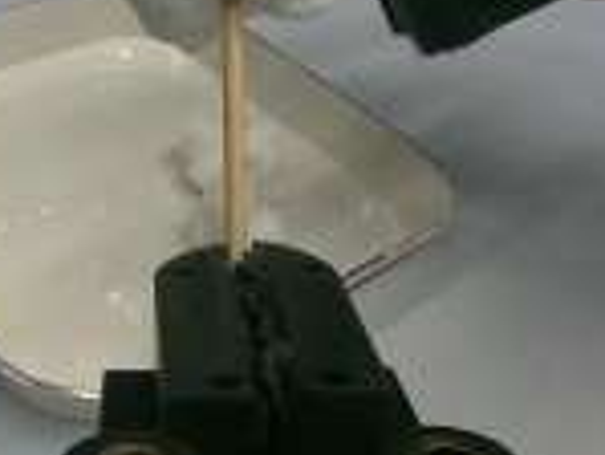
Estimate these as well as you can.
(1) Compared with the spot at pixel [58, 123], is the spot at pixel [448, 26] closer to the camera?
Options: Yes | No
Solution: Yes
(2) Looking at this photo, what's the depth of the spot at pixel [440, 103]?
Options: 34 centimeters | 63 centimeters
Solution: 34 centimeters
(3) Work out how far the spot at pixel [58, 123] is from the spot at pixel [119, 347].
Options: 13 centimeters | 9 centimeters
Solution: 9 centimeters
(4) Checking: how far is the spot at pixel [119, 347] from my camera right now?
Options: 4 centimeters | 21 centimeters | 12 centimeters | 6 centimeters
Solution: 21 centimeters
